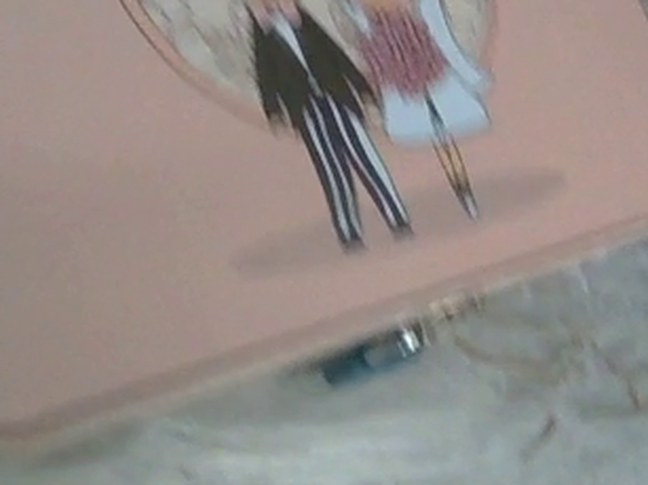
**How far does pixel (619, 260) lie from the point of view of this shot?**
roughly 35.6 centimeters

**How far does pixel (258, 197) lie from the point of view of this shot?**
roughly 19.2 centimeters

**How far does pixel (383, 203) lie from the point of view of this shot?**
roughly 20.6 centimeters

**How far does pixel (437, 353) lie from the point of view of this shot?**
roughly 30.0 centimeters

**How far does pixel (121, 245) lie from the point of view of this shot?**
roughly 17.5 centimeters

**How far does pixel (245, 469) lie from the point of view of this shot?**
roughly 25.7 centimeters

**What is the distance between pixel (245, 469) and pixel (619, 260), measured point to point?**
roughly 19.3 centimeters

